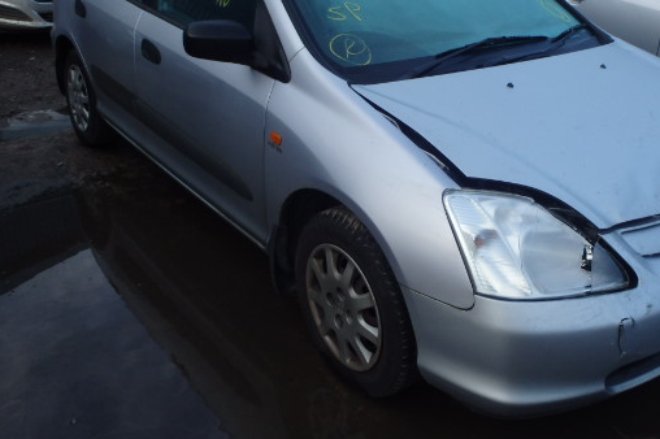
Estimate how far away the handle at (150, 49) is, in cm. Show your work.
Edges: (140, 42), (161, 62)
True span ≈ 11.8 cm
Apparent span = √((161 - 140)² + (62 - 42)²) = 29 px
Focal length ≈ 670 px
Distance = focal length × true span / apparent span = 670 × 11.8 / 29 = 272.6 cm
